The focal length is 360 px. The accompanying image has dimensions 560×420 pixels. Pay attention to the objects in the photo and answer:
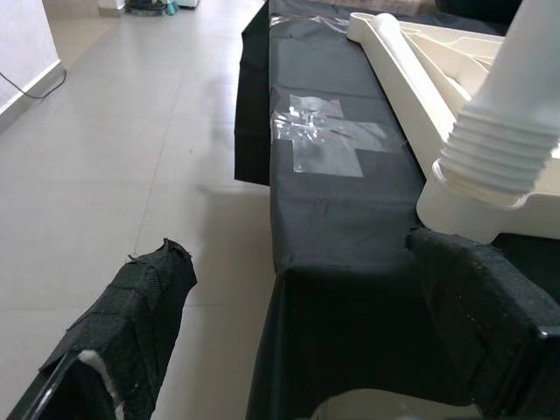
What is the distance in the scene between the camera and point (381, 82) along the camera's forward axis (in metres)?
0.428

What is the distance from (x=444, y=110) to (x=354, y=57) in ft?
0.833

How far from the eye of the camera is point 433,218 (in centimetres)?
23.3

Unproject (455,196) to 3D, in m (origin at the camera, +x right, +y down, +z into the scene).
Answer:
(0.103, -0.007, 0.212)

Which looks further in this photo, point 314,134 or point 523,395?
point 314,134

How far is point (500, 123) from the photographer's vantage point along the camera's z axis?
188mm

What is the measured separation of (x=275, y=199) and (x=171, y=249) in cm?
15.9

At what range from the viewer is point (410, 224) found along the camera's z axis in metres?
0.241

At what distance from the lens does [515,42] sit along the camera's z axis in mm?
179

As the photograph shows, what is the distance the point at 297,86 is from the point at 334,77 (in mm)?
65

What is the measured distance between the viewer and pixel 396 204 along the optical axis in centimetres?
25.8

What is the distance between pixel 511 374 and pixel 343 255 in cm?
14.6

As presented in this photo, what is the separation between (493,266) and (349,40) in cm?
61.0

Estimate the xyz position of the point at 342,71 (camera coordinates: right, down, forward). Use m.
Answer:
(0.077, -0.179, 0.462)

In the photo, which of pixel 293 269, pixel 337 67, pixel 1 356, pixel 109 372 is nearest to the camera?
pixel 109 372

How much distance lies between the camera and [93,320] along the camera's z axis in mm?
65

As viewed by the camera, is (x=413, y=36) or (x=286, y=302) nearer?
(x=286, y=302)

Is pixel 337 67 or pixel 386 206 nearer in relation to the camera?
pixel 386 206

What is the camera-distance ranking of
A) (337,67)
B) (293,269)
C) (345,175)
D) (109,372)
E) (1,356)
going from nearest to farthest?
(109,372), (293,269), (345,175), (337,67), (1,356)

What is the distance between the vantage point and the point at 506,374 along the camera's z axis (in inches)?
2.50

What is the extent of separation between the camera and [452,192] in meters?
0.213

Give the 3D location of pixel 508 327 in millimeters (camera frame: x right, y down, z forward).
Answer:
(40, 21, 63)

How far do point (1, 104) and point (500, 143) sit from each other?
180.4cm
